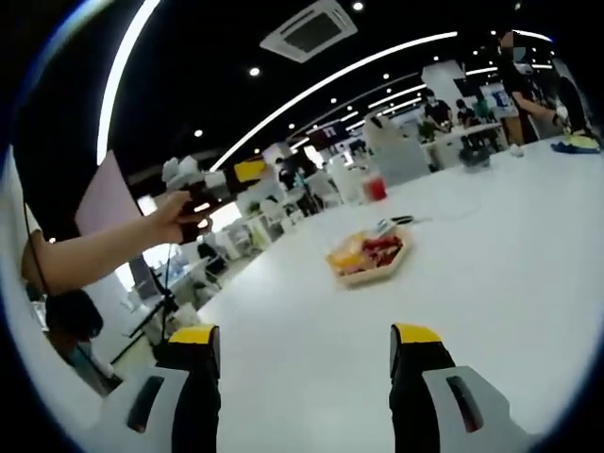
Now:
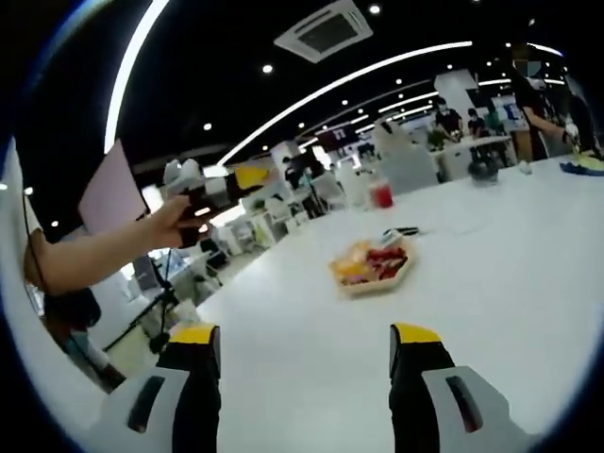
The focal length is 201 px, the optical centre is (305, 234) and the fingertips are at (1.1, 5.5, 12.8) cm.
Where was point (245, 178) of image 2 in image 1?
[244, 172]
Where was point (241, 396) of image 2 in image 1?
[243, 396]
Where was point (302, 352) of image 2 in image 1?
[302, 346]
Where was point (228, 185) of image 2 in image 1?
[228, 178]
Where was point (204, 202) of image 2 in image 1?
[204, 196]
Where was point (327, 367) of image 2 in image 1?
[328, 359]
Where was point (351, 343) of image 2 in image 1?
[351, 333]
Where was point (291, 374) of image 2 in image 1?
[292, 369]
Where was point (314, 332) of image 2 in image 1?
[314, 325]
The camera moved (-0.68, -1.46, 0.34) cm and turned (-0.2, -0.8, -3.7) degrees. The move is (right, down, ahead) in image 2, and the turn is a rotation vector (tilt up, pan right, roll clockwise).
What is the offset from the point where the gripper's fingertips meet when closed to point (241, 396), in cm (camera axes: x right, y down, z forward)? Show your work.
In image 1: (243, 396)
Lens distortion: too large to triangulate
Depth ≈ 22.9 cm
Right of the camera ≈ -10.3 cm
Down from the camera ≈ 26.1 cm
From the fingertips = (right, down, depth) - fingertips = (-10.3, 26.1, 22.9) - (1.1, 5.5, 12.8) = (-11.4, 20.6, 10.1) cm
Between the fingers? no
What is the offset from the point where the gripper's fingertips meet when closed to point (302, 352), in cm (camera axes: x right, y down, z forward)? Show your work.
In image 1: (302, 346)
Lens distortion: too large to triangulate
Depth ≈ 29.5 cm
Right of the camera ≈ -0.5 cm
Down from the camera ≈ 19.9 cm
From the fingertips = (right, down, depth) - fingertips = (-0.5, 19.9, 29.5) - (1.1, 5.5, 12.8) = (-1.6, 14.4, 16.7) cm
Between the fingers? no
